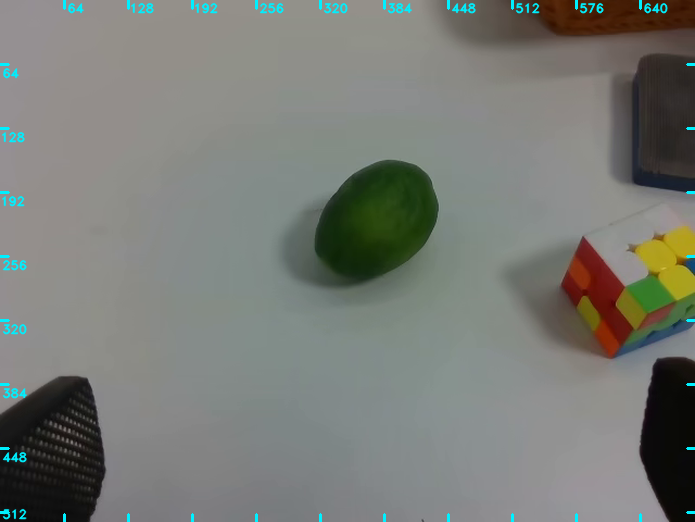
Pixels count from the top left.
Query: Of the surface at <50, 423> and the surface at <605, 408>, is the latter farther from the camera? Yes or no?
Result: yes
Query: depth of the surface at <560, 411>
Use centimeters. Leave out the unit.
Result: 25
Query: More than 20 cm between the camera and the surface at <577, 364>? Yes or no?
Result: yes
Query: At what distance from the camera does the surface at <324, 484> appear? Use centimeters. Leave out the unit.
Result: 24
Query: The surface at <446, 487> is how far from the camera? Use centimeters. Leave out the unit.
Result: 24
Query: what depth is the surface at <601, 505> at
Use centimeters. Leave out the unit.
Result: 24
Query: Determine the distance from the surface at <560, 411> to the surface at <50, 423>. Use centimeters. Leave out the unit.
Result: 20
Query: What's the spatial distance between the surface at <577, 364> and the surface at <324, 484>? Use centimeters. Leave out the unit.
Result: 11
